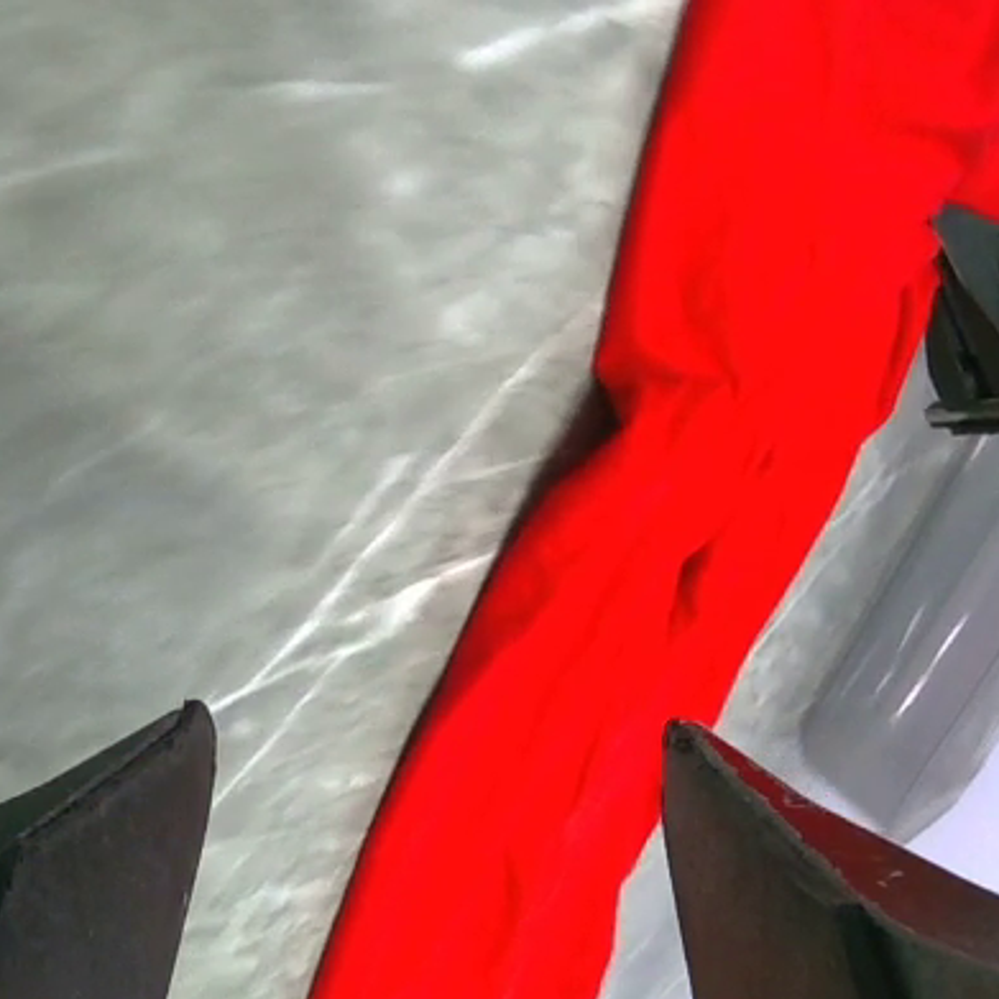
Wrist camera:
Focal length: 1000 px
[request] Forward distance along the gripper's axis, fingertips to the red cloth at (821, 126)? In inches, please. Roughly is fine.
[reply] Estimated 8 inches.
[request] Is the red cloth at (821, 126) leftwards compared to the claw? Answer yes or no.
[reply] No
